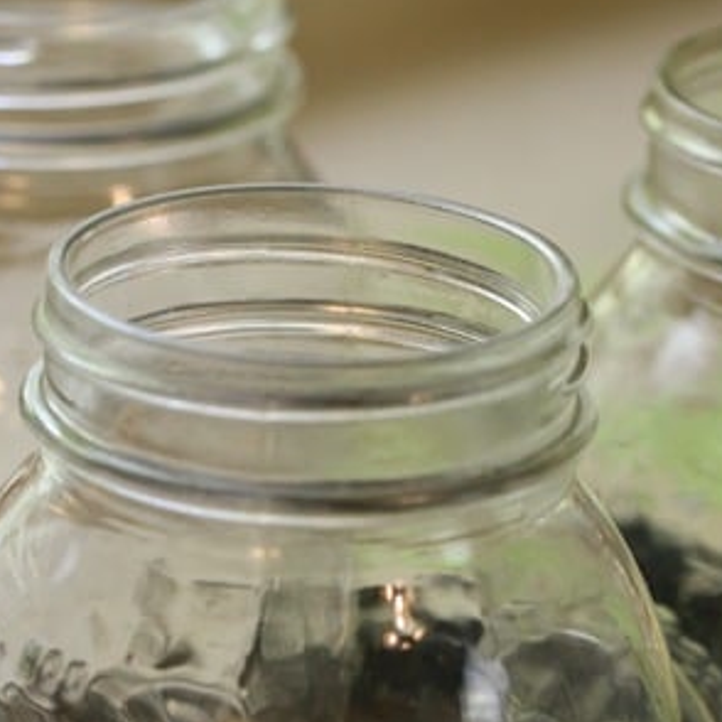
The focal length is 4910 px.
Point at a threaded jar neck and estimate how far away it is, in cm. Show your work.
Location: (310, 347)
Endpoints: (40, 337), (580, 357)
Size in pixels = √((580 − 40)² + (357 − 337)²) = 540 px
Real size ≈ 6.6 cm
Distance from the camera = focal length × real size ÷ size in pixels = 4910 × 6.6 ÷ 540 = 60.0 cm
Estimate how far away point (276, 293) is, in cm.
62.7
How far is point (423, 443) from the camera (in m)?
0.585
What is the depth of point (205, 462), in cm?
58.6
